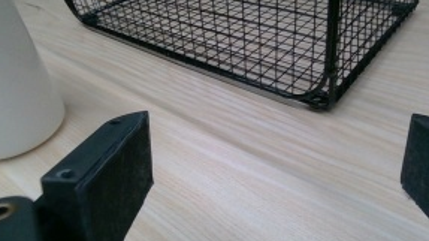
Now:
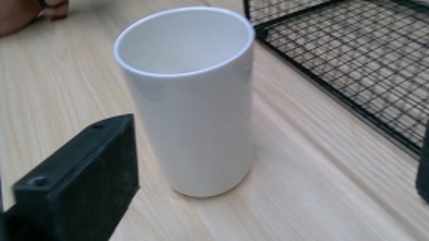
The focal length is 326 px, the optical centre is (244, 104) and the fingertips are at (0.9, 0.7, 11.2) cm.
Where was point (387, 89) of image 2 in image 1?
[208, 38]
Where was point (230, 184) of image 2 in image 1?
[41, 139]
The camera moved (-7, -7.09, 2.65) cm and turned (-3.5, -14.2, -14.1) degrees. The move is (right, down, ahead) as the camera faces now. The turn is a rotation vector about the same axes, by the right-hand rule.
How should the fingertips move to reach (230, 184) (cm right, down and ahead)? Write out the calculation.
Match in image 1: (41, 139)
Lens distortion: small
Without the rotation = (41, 139) rotated by (3.5, 14.2, 14.1) degrees = (140, 81)
Shift in y = 81 - 184 = -103 px
Pixels from centre = 81 - 104 = -23 px
Depth = (focal length · move down - pixels from centre · move ahead) / shift = (326 · (-7.09) - (-23) · 2.65) / (-103) = (-2311.34 - (-60.95)) / (-103) = -2250.39 / (-103) = 21.8 cm
Right of the camera = (x - centre x) · depth / focal length = (230 - 244) · 21.8 / 326 = -0.9 cm
Down from the camera = (y - centre y) · depth / focal length = (184 - 104) · 21.8 / 326 = 5.3 cm
Offset = (right, down, depth) - fingertips = (-0.9, 5.3, 21.8) - (0.9, 0.7, 11.2) = (-1.8, 4.6, 10.6) cm
Between the fingers? no
